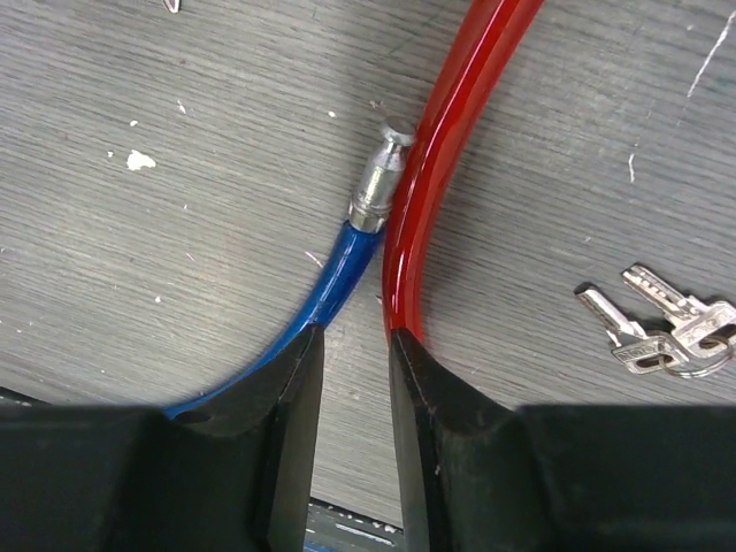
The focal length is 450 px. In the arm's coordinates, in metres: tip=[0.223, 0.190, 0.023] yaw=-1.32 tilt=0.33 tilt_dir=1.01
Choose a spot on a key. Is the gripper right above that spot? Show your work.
Key: at (642, 351)
Where the gripper would land: (365, 306)
Offset right in the picture ≈ 0.091 m
Offset up in the picture ≈ -0.002 m
Picture right, in the arm's axes = (cos(yaw), sin(yaw)) = (cos(-1.32), sin(-1.32)) = (0.248, -0.969)
Picture up, in the arm's axes = (-sin(yaw), cos(yaw)) = (0.969, 0.248)
Move = offset right × picture right + offset up × picture up = 0.091 × (0.248, -0.969) + (-0.002) × (0.969, 0.248) = (0.021, -0.089) m
New position = tip + move = (0.223, 0.190) + (0.021, -0.089) = (0.244, 0.101) m
Distance to move = √(0.021² + (-0.089)²) = 0.091 m
Lined up (within 0.02 m)? 0.091 ≥ 0.02, so no
